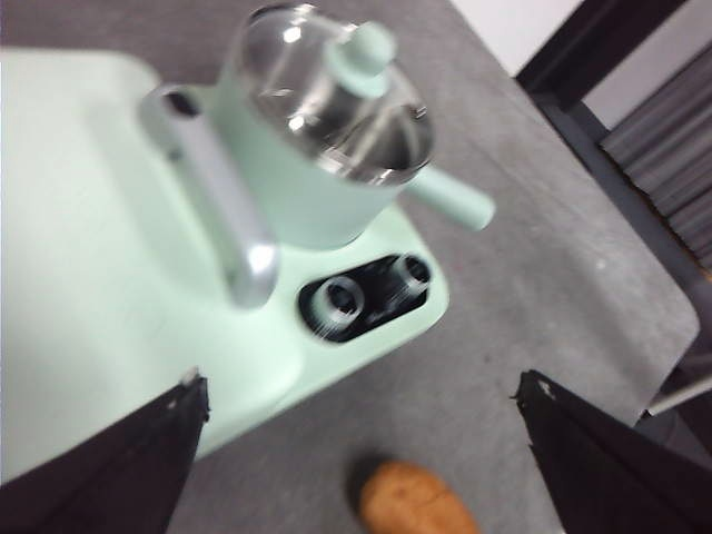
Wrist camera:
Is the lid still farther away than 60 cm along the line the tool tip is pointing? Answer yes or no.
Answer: no
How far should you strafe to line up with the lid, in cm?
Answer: left by 2.9 cm
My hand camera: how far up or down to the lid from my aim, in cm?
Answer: up by 7.2 cm
